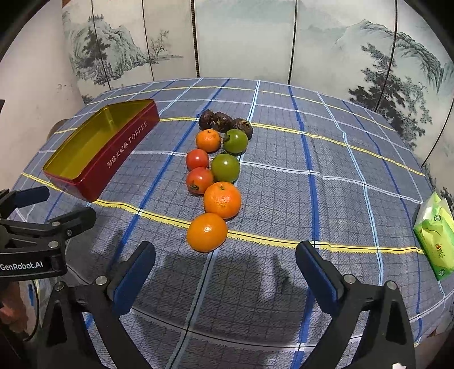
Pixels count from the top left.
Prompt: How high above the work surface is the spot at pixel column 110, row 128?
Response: ~0 millimeters

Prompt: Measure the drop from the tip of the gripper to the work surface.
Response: ~44 millimeters

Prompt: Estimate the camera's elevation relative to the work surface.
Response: ~168 millimeters

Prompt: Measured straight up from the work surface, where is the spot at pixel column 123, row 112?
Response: ~23 millimeters

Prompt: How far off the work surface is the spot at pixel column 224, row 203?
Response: ~28 millimeters

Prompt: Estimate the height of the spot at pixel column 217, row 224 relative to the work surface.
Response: ~28 millimeters

